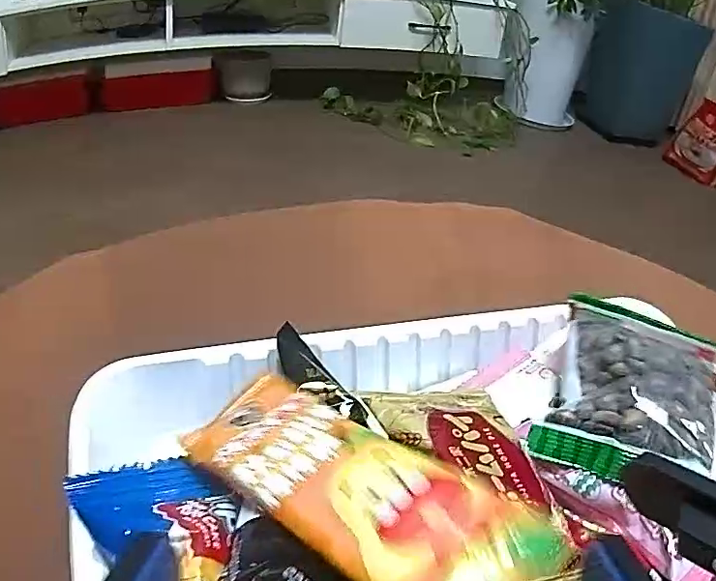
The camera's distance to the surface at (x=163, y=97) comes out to 1.8 m.
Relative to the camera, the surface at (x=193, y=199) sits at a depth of 1.4 m.
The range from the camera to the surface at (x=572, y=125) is 2.1 m.
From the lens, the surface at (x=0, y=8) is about 1.4 m away.
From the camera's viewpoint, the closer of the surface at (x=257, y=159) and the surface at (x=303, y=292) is the surface at (x=303, y=292).
